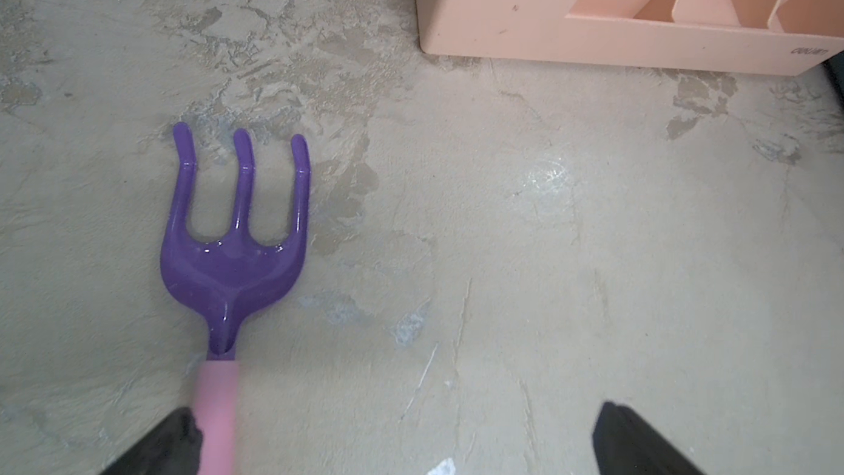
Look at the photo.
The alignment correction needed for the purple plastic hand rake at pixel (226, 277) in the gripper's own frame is 9.0 centimetres to the left and 3.7 centimetres down.
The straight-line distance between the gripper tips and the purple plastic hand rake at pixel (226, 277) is 14.2 centimetres.
